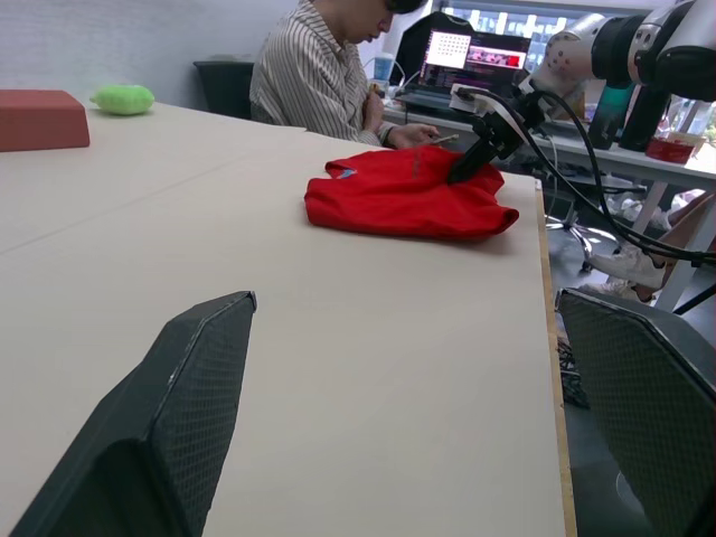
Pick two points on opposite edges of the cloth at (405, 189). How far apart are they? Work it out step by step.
Real span ≈ 20.2 cm
Opposite edges: (309, 183), (495, 196)
Apparent span = sqrt((495 - 309)^2 + (196 - 183)^2) = 186 px
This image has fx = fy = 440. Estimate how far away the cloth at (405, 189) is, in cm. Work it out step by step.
Depth = focal length * real span / apparent span = 440 * 20.2 / 186 = 47.8 cm
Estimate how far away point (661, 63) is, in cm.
38.3
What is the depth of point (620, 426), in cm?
7.6
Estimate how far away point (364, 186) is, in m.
0.496
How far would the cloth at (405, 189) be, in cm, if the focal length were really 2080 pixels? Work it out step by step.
Depth = focal length * real span / apparent span = 2080 * 20.2 / 186 = 225.9 cm
